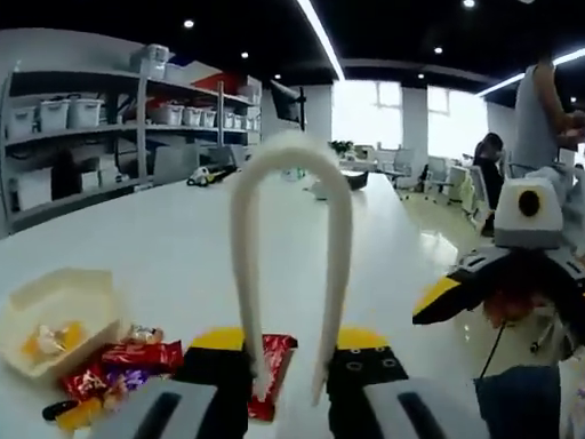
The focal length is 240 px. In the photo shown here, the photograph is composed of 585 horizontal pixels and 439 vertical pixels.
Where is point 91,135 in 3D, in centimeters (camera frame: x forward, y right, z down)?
(161.0, -192.4, -81.1)

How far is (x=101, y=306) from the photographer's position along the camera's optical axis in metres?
0.207

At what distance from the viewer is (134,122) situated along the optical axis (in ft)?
5.947

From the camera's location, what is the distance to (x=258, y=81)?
4.642m

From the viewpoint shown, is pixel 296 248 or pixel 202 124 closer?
pixel 296 248

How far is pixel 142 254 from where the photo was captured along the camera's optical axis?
37.6cm

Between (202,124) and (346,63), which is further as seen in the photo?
(346,63)

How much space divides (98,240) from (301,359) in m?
0.517

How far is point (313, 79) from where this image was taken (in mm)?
4980

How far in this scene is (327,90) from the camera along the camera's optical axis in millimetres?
5045

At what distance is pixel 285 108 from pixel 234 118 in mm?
2106

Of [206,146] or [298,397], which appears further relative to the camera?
[206,146]

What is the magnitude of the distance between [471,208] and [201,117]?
4.283 meters

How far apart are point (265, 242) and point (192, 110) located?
113.38 inches

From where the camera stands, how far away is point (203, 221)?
0.566m

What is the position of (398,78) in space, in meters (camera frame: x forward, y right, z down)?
(4.472, 2.443, -3.240)

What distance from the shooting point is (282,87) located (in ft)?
6.034

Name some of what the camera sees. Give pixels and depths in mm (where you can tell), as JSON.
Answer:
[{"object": "red bar", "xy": [275, 370], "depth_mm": 156}, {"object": "cream clamshell container", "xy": [56, 321]}, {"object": "white table", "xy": [146, 231], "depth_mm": 493}]
